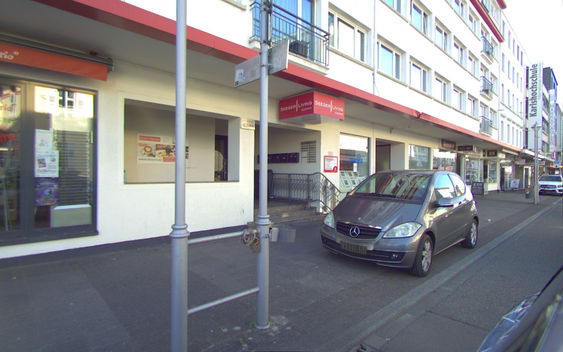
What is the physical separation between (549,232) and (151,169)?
1057 centimetres

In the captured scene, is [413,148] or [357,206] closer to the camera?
[357,206]

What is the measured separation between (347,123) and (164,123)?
5867 millimetres

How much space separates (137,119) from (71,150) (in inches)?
101

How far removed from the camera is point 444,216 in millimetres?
4799

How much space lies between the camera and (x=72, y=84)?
15.6ft

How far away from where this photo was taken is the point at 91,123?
509 cm

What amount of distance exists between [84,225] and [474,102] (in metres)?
24.1

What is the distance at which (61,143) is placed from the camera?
4.82 metres

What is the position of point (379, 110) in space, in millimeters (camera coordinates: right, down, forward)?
(3256, -1916, 9269)

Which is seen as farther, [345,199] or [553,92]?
[553,92]

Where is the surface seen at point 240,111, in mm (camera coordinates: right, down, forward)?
(-907, -1401, 6976)

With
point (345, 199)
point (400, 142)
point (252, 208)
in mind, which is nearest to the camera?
point (345, 199)

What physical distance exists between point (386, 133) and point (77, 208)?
1061 centimetres

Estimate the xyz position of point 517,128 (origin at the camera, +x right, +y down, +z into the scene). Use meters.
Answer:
(24.89, -4.45, 30.26)

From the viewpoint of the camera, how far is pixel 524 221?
368 inches

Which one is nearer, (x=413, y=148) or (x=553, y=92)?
(x=413, y=148)

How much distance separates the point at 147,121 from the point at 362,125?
7.15 m

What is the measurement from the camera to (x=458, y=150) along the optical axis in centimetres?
1826

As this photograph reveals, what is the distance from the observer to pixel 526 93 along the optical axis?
1335 inches

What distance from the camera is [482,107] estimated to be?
21.2 meters

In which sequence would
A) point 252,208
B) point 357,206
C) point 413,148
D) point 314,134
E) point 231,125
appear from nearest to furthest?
point 357,206
point 231,125
point 252,208
point 314,134
point 413,148

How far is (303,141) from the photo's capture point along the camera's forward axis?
9595 millimetres
